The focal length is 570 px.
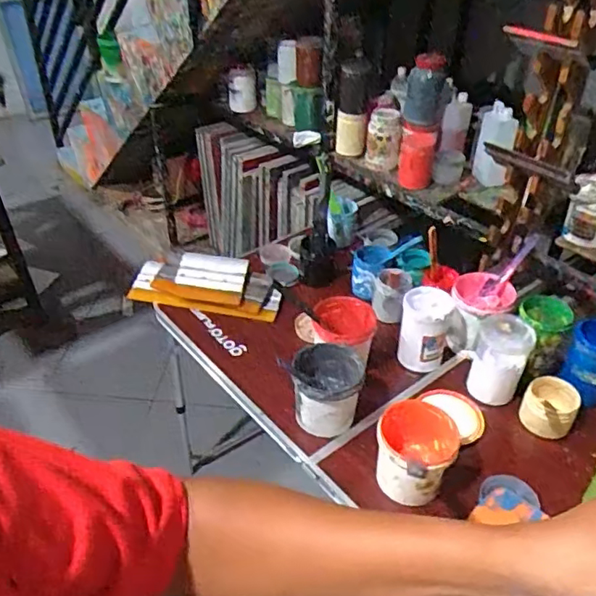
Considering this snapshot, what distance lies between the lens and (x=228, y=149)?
2.078m

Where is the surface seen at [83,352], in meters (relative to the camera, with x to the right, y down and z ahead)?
(-0.785, 0.197, 2.085)

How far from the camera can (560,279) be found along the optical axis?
1.393 meters

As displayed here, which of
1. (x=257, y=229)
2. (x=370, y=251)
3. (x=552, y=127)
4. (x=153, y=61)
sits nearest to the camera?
(x=552, y=127)

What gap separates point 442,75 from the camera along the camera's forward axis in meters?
1.574

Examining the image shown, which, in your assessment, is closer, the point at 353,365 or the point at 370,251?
the point at 353,365

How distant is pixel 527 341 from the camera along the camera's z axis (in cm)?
104.5

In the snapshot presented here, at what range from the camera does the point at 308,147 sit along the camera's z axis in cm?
183.3

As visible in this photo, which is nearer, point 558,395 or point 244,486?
point 244,486

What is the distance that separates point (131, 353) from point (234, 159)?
2.571 feet

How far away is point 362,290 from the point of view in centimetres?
131.4

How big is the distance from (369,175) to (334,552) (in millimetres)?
1432

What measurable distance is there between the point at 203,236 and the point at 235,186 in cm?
45.1

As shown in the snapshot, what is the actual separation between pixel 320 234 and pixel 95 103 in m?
1.646

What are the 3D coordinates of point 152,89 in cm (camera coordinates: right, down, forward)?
(-52.2, -74.8, 204.8)

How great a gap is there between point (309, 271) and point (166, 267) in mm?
353

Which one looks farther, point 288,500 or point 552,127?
point 552,127

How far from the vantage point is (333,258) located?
1.414 metres

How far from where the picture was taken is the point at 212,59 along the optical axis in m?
1.900

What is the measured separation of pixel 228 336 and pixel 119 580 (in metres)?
0.892

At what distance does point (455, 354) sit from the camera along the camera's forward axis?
1.220 m

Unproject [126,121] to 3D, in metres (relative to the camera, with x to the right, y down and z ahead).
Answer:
(-0.704, -0.725, 2.344)

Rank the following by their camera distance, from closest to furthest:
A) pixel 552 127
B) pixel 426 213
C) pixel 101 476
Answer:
pixel 101 476, pixel 552 127, pixel 426 213
